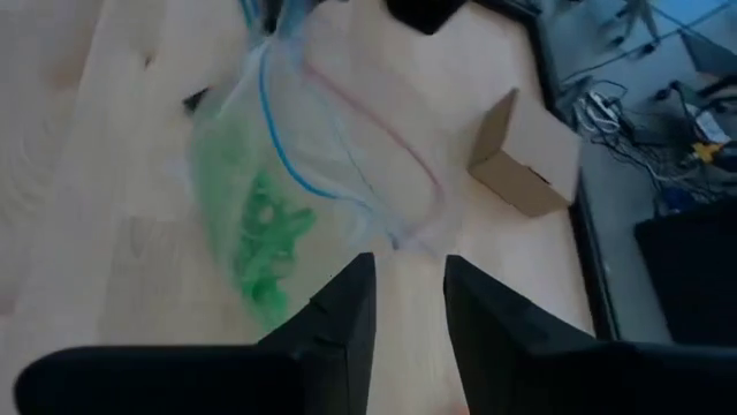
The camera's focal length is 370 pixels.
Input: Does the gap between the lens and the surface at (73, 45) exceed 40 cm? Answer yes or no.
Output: no
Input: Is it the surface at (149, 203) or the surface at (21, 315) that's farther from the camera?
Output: surface at (149, 203)
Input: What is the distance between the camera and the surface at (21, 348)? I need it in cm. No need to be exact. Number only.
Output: 21
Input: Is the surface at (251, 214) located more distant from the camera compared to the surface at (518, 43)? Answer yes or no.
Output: no
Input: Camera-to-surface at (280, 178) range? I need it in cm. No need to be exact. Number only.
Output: 32
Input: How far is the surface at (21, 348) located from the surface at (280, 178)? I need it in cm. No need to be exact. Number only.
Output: 19
